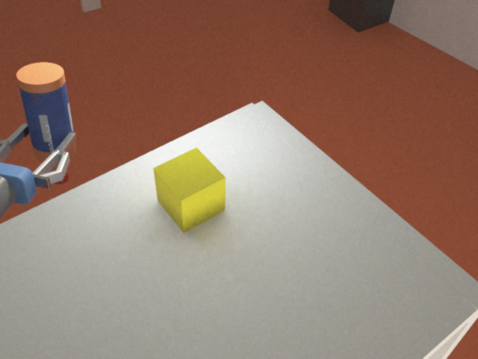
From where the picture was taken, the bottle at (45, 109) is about 83 centimetres away.
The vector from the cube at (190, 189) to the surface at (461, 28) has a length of 268 centimetres.
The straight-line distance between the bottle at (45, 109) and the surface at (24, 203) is 15 centimetres.
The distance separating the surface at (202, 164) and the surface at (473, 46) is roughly 266 centimetres.
